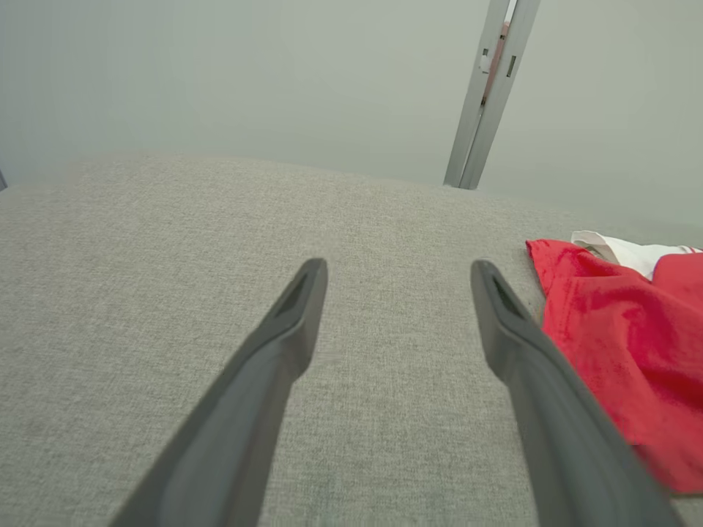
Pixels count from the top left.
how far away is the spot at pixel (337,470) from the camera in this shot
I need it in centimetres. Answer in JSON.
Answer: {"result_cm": 16.8}
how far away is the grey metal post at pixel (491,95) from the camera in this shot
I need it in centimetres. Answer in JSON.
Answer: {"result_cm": 62.8}
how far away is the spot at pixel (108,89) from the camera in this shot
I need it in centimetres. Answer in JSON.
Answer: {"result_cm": 69.2}
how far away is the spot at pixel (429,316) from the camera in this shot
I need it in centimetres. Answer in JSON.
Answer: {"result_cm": 24.0}
